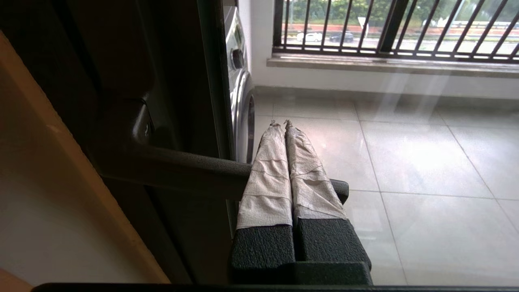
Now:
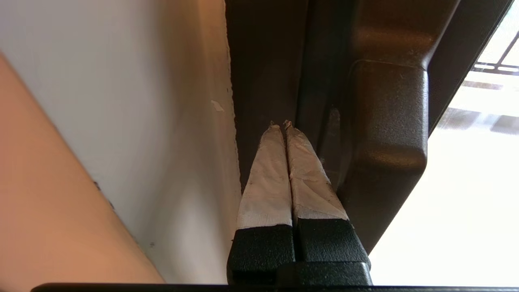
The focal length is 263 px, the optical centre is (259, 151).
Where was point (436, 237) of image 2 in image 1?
[380, 215]
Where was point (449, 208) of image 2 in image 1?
[390, 188]
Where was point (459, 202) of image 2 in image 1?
[398, 182]
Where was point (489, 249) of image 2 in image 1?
[423, 220]
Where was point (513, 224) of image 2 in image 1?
[441, 196]
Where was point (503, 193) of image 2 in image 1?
[432, 170]
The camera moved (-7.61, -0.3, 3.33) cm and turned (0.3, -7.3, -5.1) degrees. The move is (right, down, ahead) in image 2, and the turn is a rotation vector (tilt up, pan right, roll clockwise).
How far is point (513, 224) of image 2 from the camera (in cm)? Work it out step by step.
In image 1: (441, 196)
Lens distortion: small
Without the rotation = (441, 196) rotated by (-0.3, 7.3, 5.1) degrees = (490, 222)
Shift in x = 490 - 513 = -23 px
Pixels from centre = 490 - 259 = 231 px
Depth = (focal length × move right - pixels from centre × move ahead) / shift = (263 × (-7.61) - 231 × 3.33) / (-23) = (-2001.43 - 769.23) / (-23) = -2770.66 / (-23) = 120.5 cm
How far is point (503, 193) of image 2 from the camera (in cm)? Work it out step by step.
In image 1: (432, 170)
Lens distortion: small
Without the rotation = (432, 170) rotated by (-0.3, 7.3, 5.1) degrees = (482, 192)
Shift in x = 482 - 503 = -21 px
Pixels from centre = 482 - 259 = 223 px
Depth = (focal length × move right - pixels from centre × move ahead) / shift = (263 × (-7.61) - 223 × 3.33) / (-21) = (-2001.43 - 742.59) / (-21) = -2744.02 / (-21) = 130.7 cm
